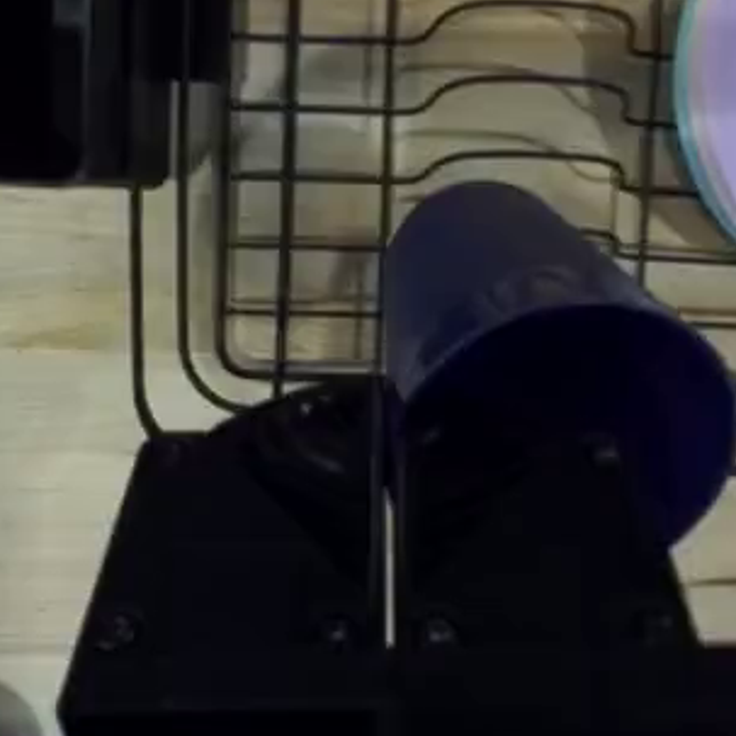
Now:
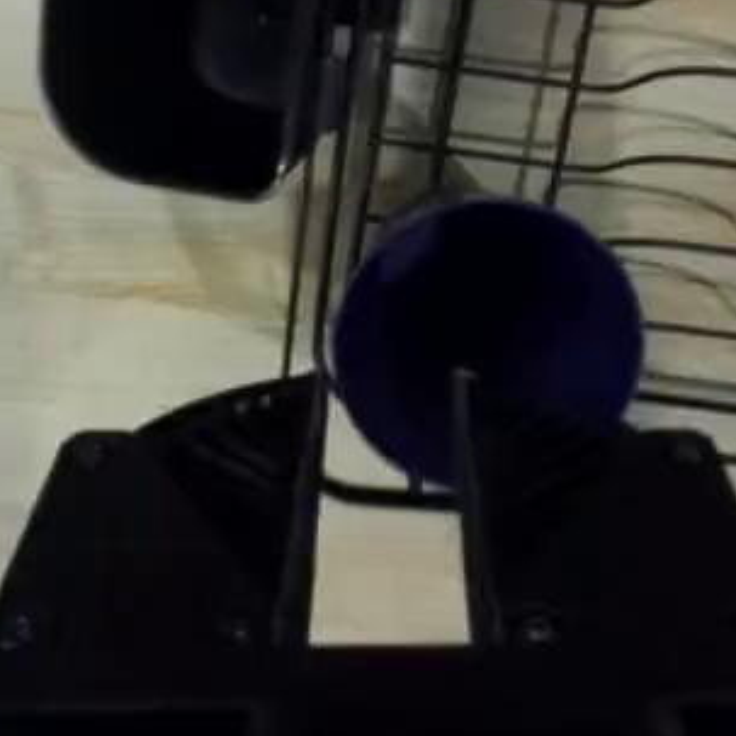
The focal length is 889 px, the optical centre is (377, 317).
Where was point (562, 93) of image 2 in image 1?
[387, 124]
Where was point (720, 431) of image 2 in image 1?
hidden
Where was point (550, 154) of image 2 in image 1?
[385, 177]
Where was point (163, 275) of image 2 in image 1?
[60, 322]
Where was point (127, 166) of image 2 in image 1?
out of view
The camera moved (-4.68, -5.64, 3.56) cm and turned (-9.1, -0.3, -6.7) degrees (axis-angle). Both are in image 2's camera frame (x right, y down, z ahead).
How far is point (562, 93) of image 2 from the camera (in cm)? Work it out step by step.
In image 1: (387, 124)
Lens distortion: small
Without the rotation = (387, 124) rotated by (9.1, 0.3, 6.7) degrees = (424, -27)
Shift in x = 424 - 562 = -138 px
Pixels from centre = 424 - 377 = 47 px
Depth = (focal length * move right - pixels from centre * move ahead) / shift = (889 * (-4.68) - 47 * 3.56) / (-138) = (-4160.52 - 167.32) / (-138) = -4327.84 / (-138) = 31.4 cm
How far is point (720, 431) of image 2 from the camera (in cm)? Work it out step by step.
In image 1: hidden, so can't triangulate
Estimated depth: about 36.2 cm
